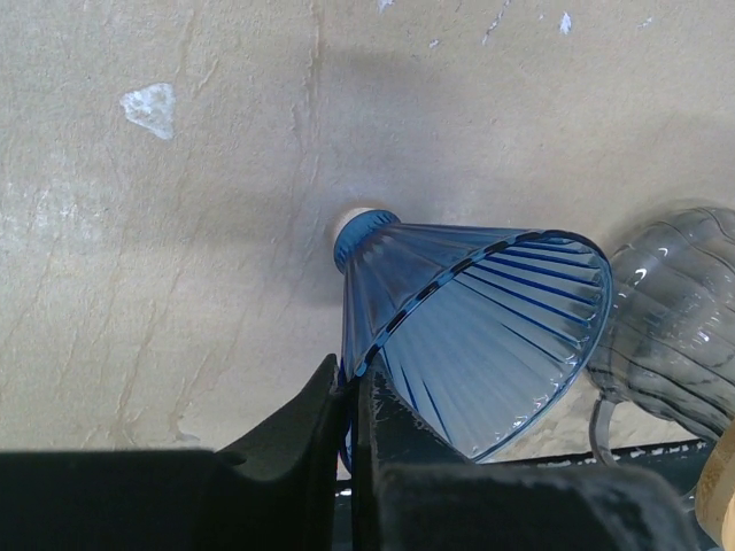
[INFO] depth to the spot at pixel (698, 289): 20 centimeters
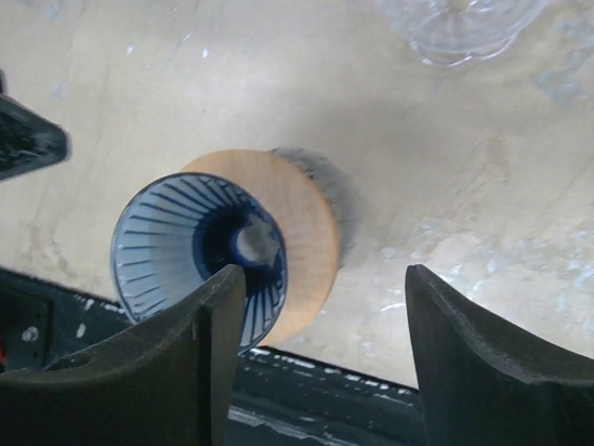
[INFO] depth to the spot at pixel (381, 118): 35 centimeters
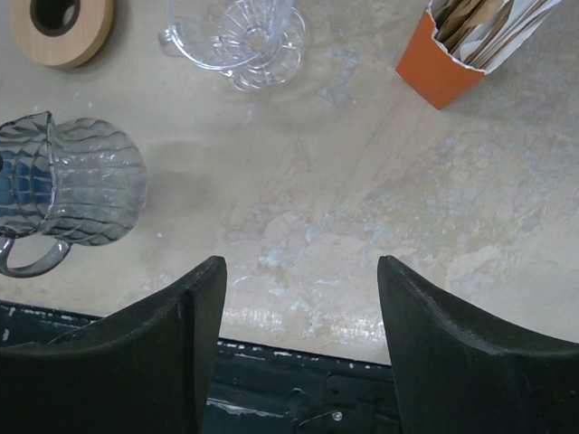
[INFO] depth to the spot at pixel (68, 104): 44 centimeters
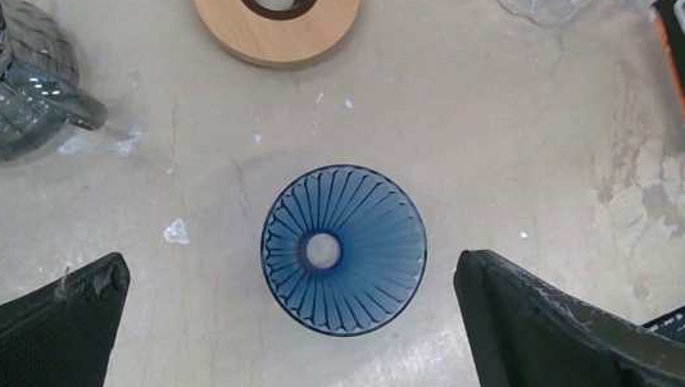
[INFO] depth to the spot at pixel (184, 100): 38 centimeters
